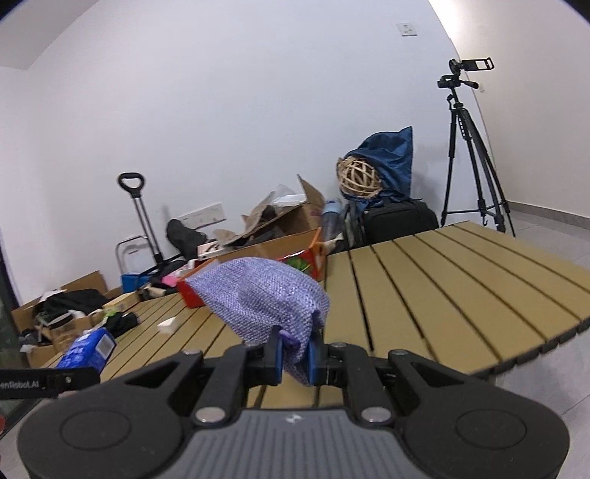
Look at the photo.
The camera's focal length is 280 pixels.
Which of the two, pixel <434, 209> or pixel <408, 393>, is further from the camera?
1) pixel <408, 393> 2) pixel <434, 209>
2
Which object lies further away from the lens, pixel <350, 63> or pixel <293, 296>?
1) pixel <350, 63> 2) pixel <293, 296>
1
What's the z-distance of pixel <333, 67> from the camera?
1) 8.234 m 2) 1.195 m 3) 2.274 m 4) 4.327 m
2
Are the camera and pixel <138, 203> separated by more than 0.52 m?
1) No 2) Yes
2
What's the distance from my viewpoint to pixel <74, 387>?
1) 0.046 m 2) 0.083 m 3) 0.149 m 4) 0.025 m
3
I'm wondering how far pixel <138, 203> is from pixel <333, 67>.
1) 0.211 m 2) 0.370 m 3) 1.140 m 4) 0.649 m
3
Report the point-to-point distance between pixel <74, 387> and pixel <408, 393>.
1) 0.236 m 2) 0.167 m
1
